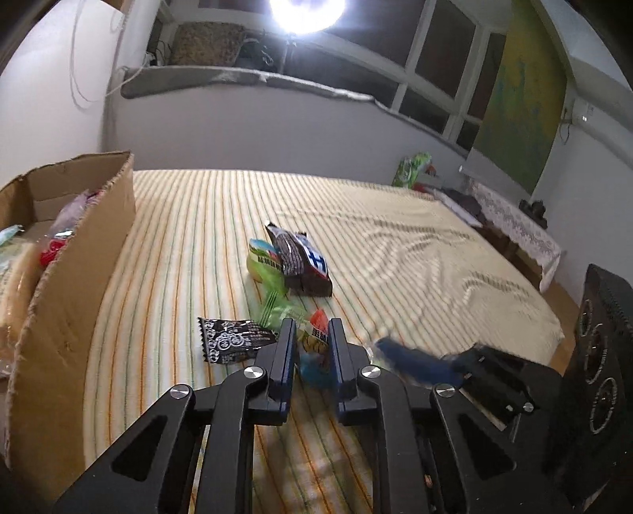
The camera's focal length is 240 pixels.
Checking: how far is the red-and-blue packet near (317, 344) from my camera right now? 11.1 cm
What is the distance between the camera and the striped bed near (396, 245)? 26.7 cm
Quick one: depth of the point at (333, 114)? 68.3 cm
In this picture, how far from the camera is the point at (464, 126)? 162.4 cm
